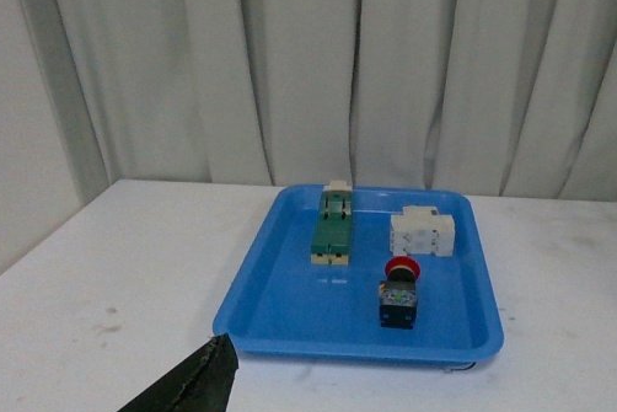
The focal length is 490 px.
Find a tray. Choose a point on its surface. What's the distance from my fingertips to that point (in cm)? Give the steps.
Where the fingertips would meet: at (423, 342), depth ≈ 10.2 cm
Tray: at (283, 324), depth ≈ 48.9 cm
Ahead = object depth − fingertip depth = 48.9 − 10.2 = 38.7 cm
Right of the fingertips ≈ -10.6 cm
Down from the fingertips ≈ 6.4 cm
Total distance = √(ahead² + right² + down²) = √(38.7² + (-10.6)² + 6.4²) = 40.6 cm
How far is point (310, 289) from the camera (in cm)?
54.0
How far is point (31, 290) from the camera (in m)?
0.52
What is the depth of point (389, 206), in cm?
69.6
